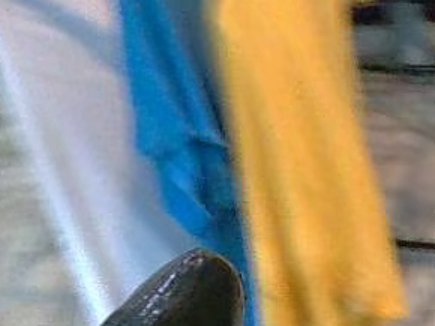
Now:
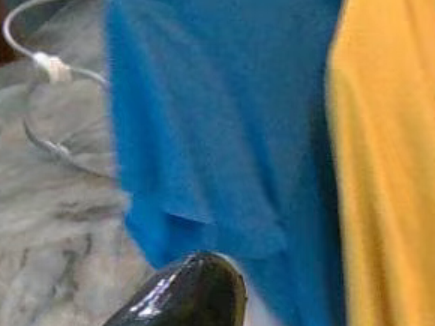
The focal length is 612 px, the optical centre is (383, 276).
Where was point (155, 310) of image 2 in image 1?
on the gripper
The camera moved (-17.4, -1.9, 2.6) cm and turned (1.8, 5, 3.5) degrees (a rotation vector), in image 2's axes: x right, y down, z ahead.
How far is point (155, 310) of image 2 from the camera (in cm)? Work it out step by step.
Match in image 1: it moves with the camera, so can't triangulate
Estimated depth ≈ 7.7 cm
